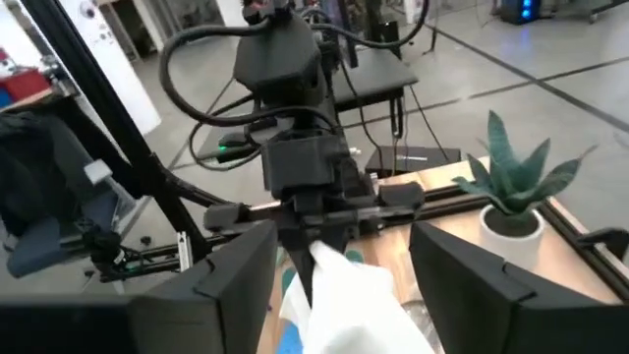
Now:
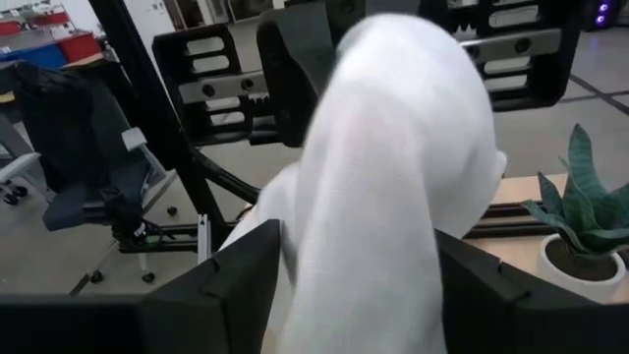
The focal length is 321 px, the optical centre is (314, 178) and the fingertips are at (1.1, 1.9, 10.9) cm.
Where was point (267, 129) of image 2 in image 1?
[234, 145]
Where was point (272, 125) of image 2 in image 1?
[240, 141]
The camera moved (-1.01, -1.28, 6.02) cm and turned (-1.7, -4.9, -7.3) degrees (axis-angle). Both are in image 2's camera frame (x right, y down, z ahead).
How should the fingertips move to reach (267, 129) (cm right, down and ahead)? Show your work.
Same point in image 1: (234, 145)
Lens distortion: small
With the camera's turn undone = (234, 145) rotated by (1.7, 4.9, 7.3) degrees = (268, 128)
Shift in x = 268 - 267 = 1 px, too small to triangulate
Estimated depth ≈ 17.2 cm
Right of the camera = (x - centre x) * depth / focal length = (267 - 314) * 17.2 / 321 = -2.5 cm
Down from the camera = (y - centre y) * depth / focal length = (129 - 178) * 17.2 / 321 = -2.6 cm
Offset = (right, down, depth) - fingertips = (-2.5, -2.6, 17.2) - (1.1, 1.9, 10.9) = (-3.6, -4.5, 6.3) cm
Would the fingertips close on that exact spot? no
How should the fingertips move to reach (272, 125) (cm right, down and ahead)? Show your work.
Same point in image 1: (240, 141)
Lens distortion: small
With the camera's turn undone = (240, 141) rotated by (1.7, 4.9, 7.3) degrees = (274, 125)
Shift in x = 274 - 272 = 2 px, too small to triangulate
Estimated depth ≈ 17.1 cm
Right of the camera = (x - centre x) * depth / focal length = (272 - 314) * 17.1 / 321 = -2.2 cm
Down from the camera = (y - centre y) * depth / focal length = (125 - 178) * 17.1 / 321 = -2.8 cm
Offset = (right, down, depth) - fingertips = (-2.2, -2.8, 17.1) - (1.1, 1.9, 10.9) = (-3.3, -4.7, 6.2) cm
Would the fingertips close on that exact spot? no
